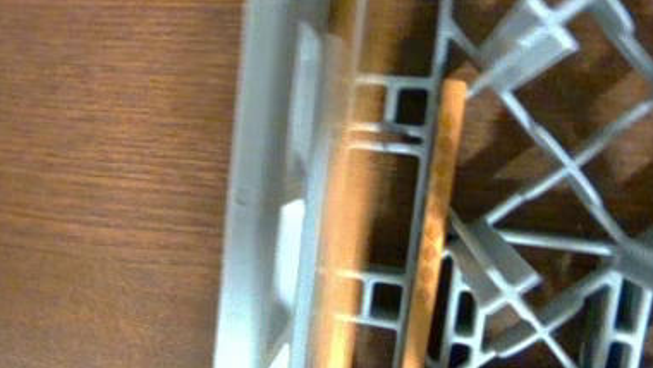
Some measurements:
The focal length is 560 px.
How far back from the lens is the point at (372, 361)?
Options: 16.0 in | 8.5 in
8.5 in
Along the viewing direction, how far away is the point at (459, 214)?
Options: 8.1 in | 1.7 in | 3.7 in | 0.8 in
8.1 in
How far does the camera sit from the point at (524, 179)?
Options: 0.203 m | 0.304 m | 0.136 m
0.203 m
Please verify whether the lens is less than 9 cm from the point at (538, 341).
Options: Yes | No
No
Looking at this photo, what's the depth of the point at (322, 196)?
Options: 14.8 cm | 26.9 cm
14.8 cm
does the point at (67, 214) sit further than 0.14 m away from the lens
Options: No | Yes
Yes
